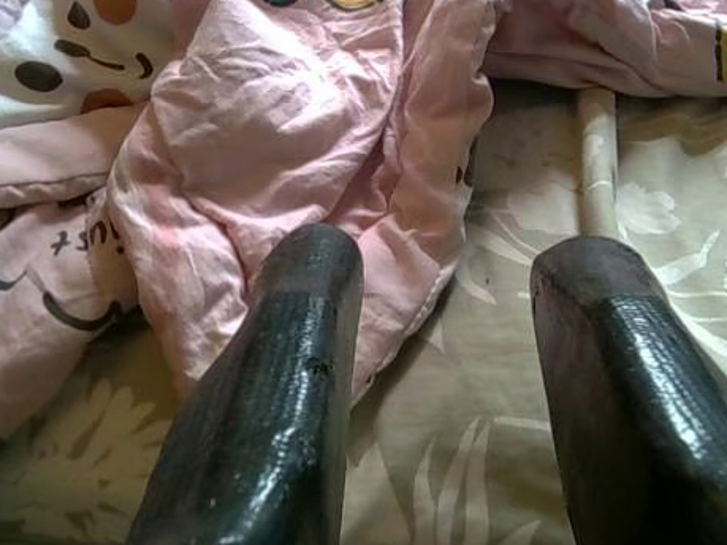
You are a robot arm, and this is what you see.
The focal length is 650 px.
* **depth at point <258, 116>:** 30.5 centimeters
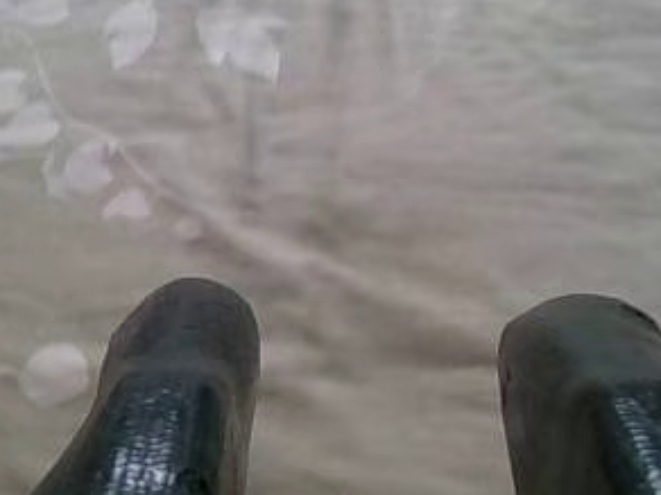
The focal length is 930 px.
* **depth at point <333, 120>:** 32.9 centimeters
